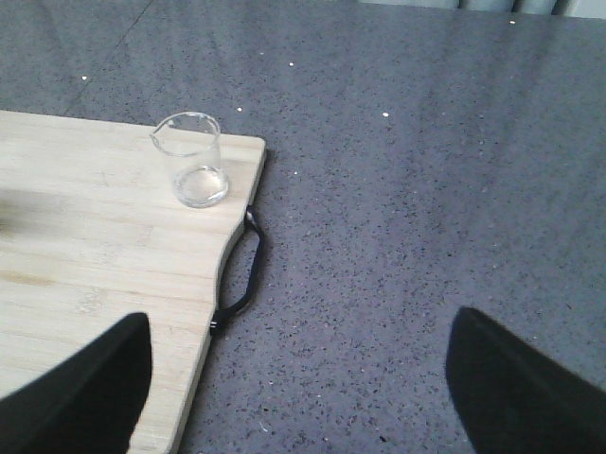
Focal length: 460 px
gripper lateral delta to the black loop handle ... 5.6 cm left
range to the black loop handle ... 31.6 cm
